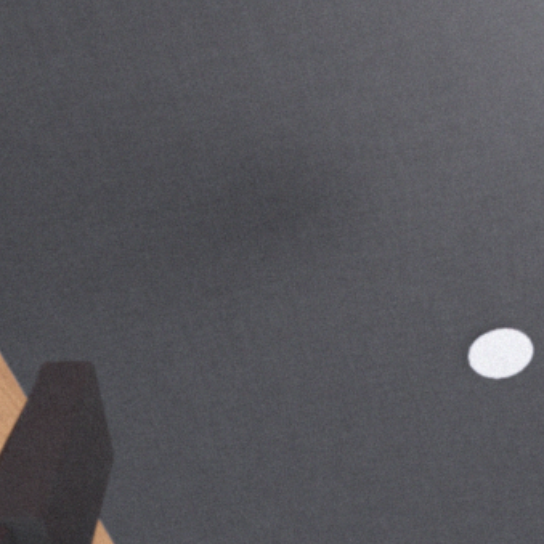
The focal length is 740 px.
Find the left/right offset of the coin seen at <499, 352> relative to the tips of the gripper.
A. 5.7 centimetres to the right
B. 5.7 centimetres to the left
A.
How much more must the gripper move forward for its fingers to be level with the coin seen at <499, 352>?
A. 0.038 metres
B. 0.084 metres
B.
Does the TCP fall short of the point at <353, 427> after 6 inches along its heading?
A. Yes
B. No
B.
